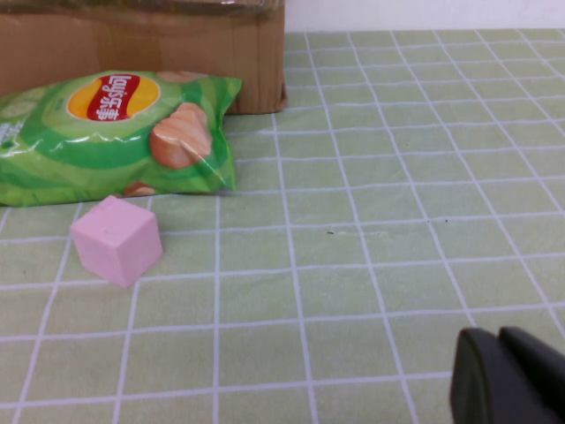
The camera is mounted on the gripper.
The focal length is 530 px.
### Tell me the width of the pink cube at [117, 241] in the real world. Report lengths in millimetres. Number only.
55

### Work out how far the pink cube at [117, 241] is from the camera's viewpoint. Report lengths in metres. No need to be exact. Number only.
0.31

